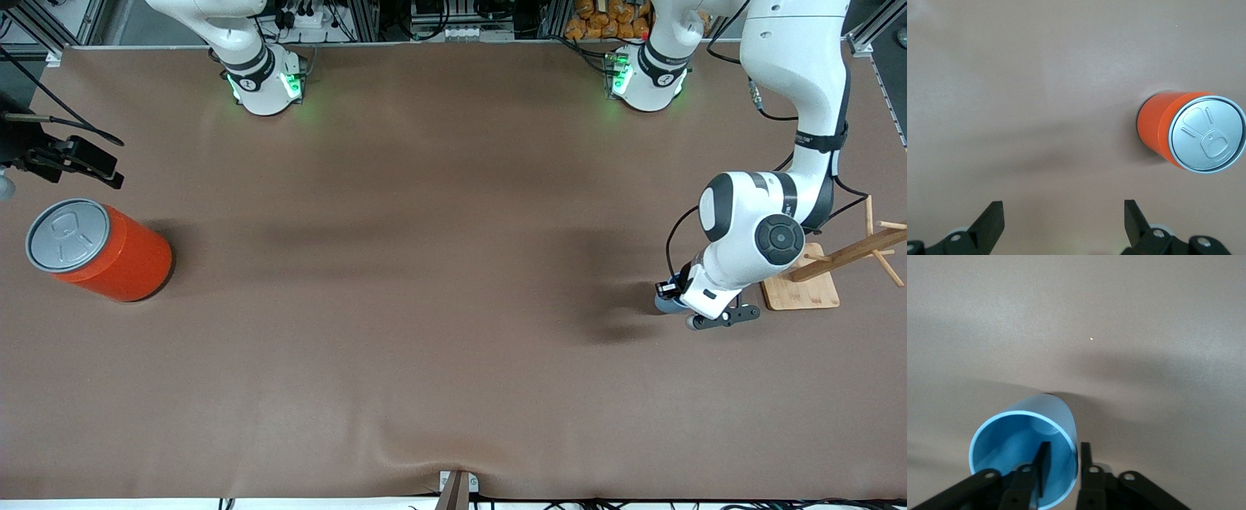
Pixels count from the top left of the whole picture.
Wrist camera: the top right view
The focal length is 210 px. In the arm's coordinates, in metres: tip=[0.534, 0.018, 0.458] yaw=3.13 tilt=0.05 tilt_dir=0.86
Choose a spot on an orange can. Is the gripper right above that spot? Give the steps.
Orange can: at (1190, 135)
Where the gripper would land: (1077, 124)
Offset right in the image ≈ 0.241 m
Offset up in the image ≈ 0.002 m
Image right, in the arm's axes = (cos(yaw), sin(yaw)) = (cos(3.13), sin(3.13)) = (-1.000, 0.012)
Image up, in the arm's axes = (-sin(yaw), cos(yaw)) = (-0.012, -1.000)
Move = offset right × image right + offset up × image up = 0.241 × (-1.000, 0.012) + 0.002 × (-0.012, -1.000) = (-0.241, 0.001) m
Target = tip + move = (0.534, 0.018) + (-0.241, 0.001) = (0.293, 0.019) m
Length of the move = √((-0.241)² + 0.001²) = 0.241 m
Lined up (within 0.02 m)? 0.241 ≥ 0.02, so no
